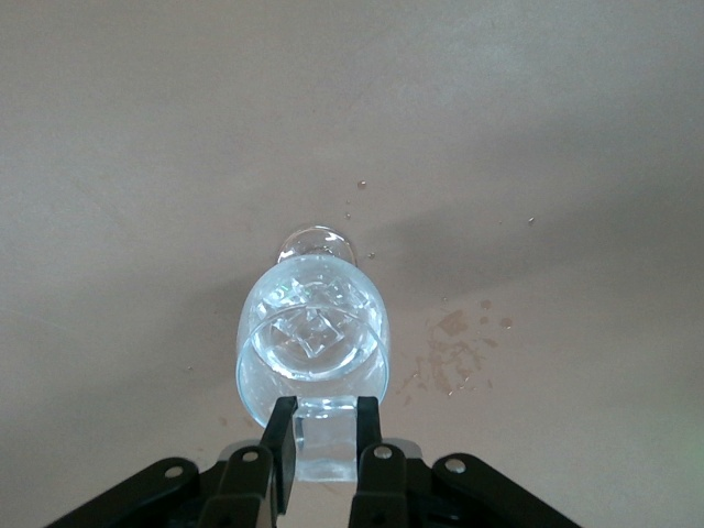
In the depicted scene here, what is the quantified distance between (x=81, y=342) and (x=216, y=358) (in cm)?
11.5

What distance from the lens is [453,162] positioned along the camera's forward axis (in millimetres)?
355

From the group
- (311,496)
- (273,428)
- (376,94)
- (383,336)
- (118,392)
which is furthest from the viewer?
(311,496)

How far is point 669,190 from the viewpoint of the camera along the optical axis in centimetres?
37.3

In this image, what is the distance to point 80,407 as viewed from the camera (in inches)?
14.98

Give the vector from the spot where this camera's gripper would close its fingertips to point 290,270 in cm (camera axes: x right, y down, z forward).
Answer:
(-2.2, -5.8, 5.5)

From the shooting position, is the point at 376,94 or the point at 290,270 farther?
the point at 376,94

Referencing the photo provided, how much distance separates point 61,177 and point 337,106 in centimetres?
22.7

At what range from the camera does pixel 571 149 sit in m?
0.359

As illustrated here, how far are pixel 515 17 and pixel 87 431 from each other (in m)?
0.512

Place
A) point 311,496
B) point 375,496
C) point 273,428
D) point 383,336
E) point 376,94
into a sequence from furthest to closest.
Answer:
point 311,496, point 376,94, point 383,336, point 273,428, point 375,496

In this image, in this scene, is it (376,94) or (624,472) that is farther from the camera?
(624,472)

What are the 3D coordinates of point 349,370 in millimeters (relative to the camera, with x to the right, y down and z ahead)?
(-2, 47, 191)

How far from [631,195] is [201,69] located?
0.376m

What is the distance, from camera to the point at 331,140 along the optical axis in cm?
34.4

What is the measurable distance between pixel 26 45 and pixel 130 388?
285 millimetres

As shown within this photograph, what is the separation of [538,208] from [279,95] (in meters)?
0.237

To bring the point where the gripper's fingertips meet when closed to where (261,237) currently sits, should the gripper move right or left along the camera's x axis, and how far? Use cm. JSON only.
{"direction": "left", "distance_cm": 6.7}

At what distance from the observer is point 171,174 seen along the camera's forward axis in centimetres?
34.1

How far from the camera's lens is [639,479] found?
0.444 meters

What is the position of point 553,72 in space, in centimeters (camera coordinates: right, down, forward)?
(16.2, -15.8, 34.4)

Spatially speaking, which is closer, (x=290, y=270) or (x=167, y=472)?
(x=167, y=472)

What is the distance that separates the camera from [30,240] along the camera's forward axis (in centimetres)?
34.4

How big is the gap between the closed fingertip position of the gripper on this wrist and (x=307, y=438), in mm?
17

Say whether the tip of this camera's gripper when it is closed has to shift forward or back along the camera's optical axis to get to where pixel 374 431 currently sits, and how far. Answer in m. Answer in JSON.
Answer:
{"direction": "back", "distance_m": 0.033}

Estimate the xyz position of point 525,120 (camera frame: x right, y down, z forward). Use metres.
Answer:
(0.142, -0.121, 0.351)

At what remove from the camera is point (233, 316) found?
1.217ft
